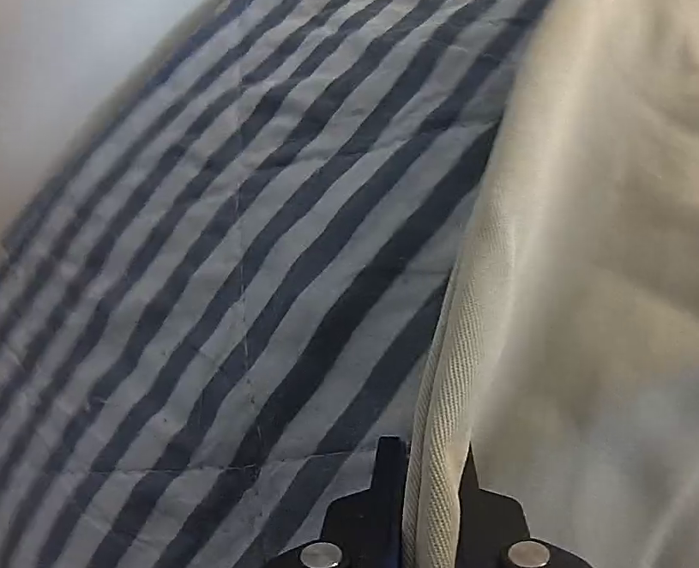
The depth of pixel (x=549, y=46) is 153 millimeters.
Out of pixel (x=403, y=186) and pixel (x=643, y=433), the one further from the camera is pixel (x=403, y=186).
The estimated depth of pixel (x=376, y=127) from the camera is 226 millimeters.
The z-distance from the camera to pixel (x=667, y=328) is 140 millimeters.
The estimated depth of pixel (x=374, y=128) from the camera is 226 millimeters.
